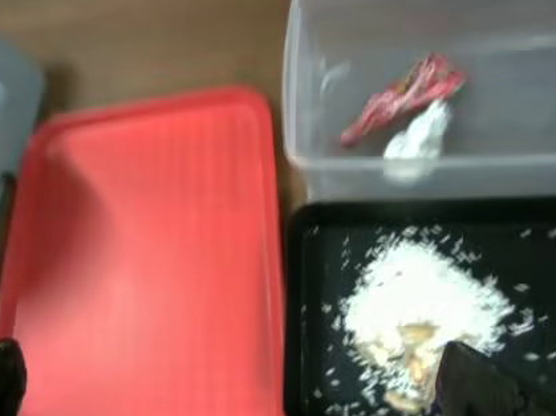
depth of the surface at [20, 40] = 577 mm
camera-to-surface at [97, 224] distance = 447 mm
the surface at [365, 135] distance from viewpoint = 431 mm
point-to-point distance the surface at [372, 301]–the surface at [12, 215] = 393 mm
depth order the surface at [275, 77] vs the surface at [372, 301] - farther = the surface at [275, 77]
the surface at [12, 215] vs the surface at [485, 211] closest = the surface at [485, 211]
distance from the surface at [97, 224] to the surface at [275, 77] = 255 mm
